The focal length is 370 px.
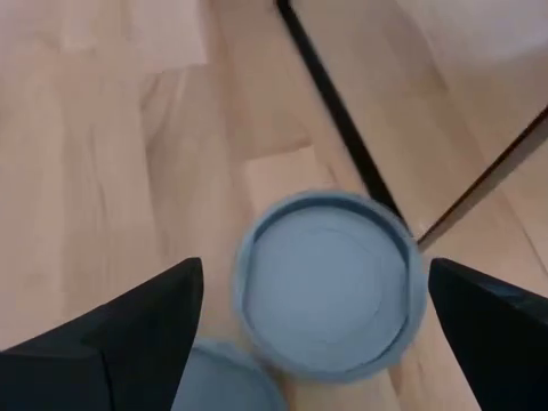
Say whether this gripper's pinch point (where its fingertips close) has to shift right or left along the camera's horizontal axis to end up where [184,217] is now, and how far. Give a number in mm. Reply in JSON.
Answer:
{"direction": "left", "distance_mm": 60}

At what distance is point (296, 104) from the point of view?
0.722 ft

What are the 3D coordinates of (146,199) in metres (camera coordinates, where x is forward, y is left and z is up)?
(0.196, 0.066, 0.003)

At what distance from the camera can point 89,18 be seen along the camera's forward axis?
0.839ft

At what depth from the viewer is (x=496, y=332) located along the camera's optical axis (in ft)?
0.252

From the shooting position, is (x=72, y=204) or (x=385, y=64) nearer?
(x=72, y=204)

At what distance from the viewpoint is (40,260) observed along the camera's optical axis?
18.3 cm

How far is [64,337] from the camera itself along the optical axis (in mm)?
62

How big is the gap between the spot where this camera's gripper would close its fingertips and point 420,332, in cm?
8.5

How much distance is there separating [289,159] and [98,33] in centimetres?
16.0

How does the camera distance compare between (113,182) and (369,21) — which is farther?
(369,21)

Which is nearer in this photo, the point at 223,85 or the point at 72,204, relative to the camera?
the point at 72,204

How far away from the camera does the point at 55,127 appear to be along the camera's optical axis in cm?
21.7

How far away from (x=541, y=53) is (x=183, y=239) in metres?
0.254

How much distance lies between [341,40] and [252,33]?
59mm

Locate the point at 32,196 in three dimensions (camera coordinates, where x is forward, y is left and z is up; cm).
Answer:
(19.9, 12.7, 0.5)

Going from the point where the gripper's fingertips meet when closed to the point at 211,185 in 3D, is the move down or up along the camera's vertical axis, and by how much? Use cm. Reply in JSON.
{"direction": "up", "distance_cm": 3.0}

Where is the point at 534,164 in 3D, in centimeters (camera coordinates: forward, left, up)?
(19.9, -14.4, 2.2)

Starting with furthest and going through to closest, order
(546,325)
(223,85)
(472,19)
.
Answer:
(472,19), (223,85), (546,325)

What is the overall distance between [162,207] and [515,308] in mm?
163

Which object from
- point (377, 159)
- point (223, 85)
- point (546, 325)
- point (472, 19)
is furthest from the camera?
point (472, 19)

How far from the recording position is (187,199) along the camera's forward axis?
0.641 ft

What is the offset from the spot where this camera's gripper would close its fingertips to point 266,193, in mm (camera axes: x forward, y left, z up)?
(87, 18, 26)

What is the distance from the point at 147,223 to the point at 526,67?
24.9 centimetres

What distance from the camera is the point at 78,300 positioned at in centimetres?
17.5

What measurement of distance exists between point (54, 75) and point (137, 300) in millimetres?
217

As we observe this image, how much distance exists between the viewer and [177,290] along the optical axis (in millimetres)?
86
